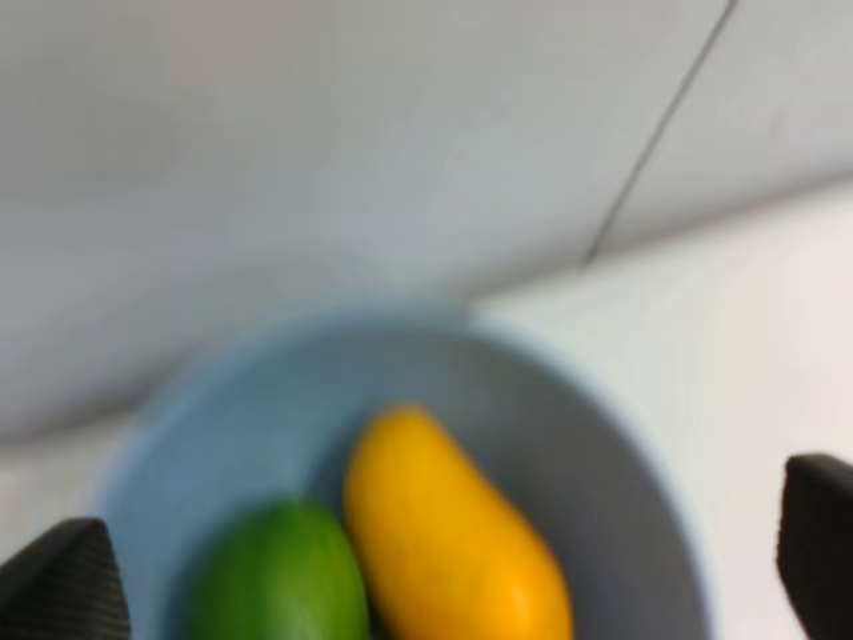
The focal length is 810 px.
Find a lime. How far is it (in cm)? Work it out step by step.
Location: (281, 580)
Edge pixels: (199, 569), (359, 569)
Size in pixels = 359 - 199 = 160 px
True size ≈ 5.5 cm
Distance from the camera = focal length · true size / size in pixels = 810 · 5.5 / 160 = 27.8 cm
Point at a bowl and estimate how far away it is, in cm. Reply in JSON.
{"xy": [613, 467], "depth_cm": 32.2}
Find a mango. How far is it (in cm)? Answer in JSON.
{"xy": [453, 535], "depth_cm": 29.2}
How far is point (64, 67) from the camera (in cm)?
21.2
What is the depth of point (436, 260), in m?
0.39
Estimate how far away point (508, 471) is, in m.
0.35
